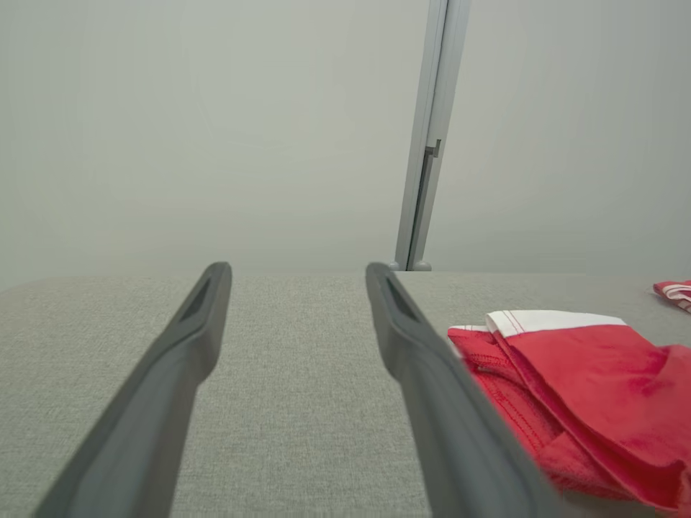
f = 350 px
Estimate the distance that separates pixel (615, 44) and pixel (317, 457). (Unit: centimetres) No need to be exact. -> 84 centimetres
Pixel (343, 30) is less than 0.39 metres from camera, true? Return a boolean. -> false
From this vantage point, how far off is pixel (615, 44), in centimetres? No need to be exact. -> 65 centimetres
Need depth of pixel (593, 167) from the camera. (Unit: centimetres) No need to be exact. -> 76 centimetres
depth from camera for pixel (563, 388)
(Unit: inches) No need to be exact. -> 9 inches
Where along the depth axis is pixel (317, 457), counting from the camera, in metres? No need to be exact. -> 0.23 metres
